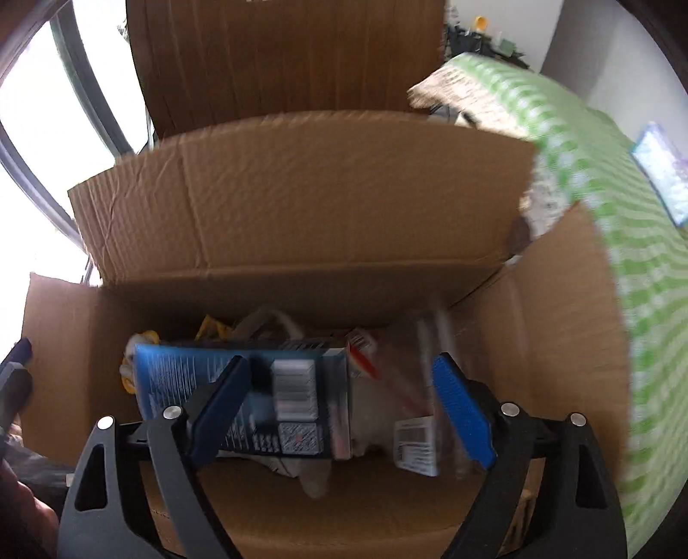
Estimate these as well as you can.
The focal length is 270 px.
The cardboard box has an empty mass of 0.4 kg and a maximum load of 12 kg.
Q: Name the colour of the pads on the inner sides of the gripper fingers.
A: blue
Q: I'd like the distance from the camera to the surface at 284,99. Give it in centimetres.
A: The distance between the camera and the surface at 284,99 comes out to 25.9 centimeters.
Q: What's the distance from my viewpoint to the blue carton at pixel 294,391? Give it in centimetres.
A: The z-distance from the camera to the blue carton at pixel 294,391 is 11.9 centimeters.
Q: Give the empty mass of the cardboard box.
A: 0.4 kg
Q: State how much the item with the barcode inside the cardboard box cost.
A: can't tell from the photo
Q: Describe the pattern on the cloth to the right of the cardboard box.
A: green and white checks
